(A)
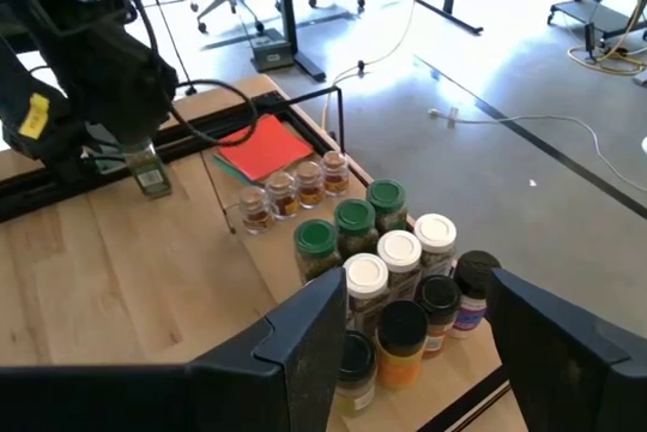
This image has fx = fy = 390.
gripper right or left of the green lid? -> right
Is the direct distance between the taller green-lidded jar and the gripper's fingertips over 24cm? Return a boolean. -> true
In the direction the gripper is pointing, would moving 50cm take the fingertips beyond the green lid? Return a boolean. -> true
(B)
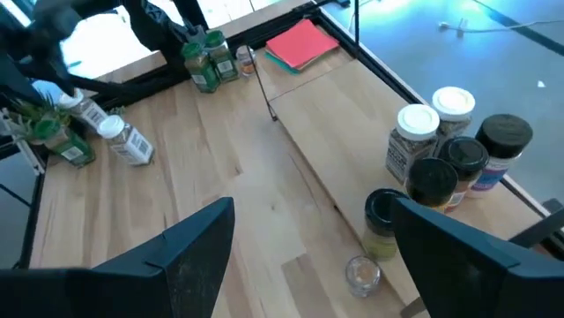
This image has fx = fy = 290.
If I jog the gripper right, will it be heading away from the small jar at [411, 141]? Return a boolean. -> false
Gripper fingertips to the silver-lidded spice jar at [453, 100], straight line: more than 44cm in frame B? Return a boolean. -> false
